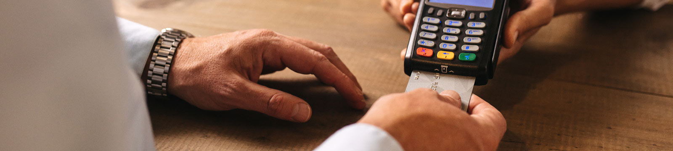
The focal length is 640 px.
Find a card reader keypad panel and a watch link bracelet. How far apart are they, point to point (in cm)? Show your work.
Card reader keypad panel: at (454, 37), depth ≈ 58.2 cm
Watch link bracelet: at (163, 60), depth ≈ 60.8 cm
Offset in the image plane ≈ 27.4 cm
Depth offset = 60.8 - 58.2 = 2.6 cm
Straight-line distance = √(offset in the image plane² + depth offset²) = √(27.4² + 2.6²) = 27.5 cm
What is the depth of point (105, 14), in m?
0.366
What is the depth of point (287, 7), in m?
0.806
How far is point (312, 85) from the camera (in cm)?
62.1
